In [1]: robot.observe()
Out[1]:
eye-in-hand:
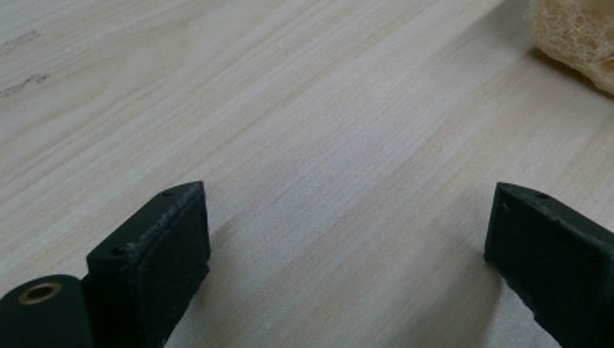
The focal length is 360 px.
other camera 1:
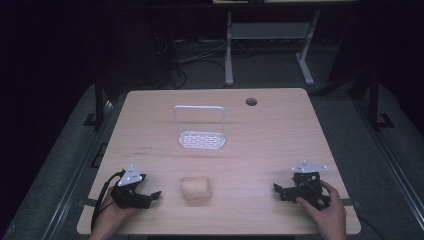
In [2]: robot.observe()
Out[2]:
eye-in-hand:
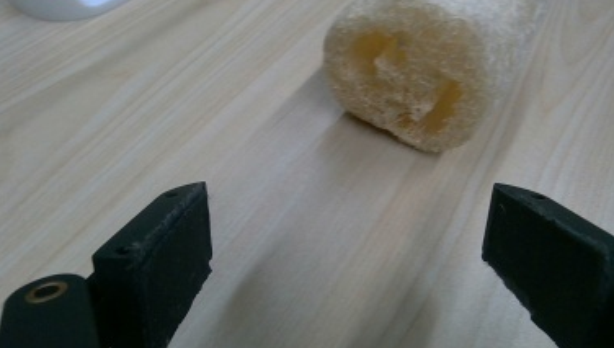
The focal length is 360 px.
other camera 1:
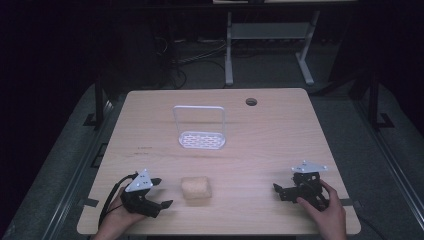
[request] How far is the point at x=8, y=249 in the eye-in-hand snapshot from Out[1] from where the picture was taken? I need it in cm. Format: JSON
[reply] {"answer_cm": 10.9}
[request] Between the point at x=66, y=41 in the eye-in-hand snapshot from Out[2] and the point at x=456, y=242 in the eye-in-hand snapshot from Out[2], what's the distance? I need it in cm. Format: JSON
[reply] {"answer_cm": 20.6}
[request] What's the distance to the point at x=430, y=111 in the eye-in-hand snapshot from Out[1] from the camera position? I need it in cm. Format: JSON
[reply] {"answer_cm": 12.8}
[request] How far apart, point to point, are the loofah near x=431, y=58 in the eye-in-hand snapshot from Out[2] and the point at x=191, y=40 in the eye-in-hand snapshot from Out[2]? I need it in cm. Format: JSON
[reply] {"answer_cm": 12.8}
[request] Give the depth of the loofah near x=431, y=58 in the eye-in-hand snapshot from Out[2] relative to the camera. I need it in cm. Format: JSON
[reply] {"answer_cm": 10.7}
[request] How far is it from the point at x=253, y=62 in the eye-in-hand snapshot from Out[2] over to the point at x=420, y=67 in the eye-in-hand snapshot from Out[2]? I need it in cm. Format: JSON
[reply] {"answer_cm": 9.0}
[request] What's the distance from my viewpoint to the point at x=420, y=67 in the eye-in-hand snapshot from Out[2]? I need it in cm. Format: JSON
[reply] {"answer_cm": 11.2}
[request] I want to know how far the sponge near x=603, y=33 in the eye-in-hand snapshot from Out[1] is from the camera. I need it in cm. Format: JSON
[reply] {"answer_cm": 11.2}
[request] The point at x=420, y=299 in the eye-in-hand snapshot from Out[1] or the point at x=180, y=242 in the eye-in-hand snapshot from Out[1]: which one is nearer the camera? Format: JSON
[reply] {"answer": "point at x=180, y=242 in the eye-in-hand snapshot from Out[1]"}
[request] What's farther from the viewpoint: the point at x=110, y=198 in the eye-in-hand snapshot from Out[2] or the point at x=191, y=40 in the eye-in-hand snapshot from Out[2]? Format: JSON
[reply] {"answer": "point at x=191, y=40 in the eye-in-hand snapshot from Out[2]"}
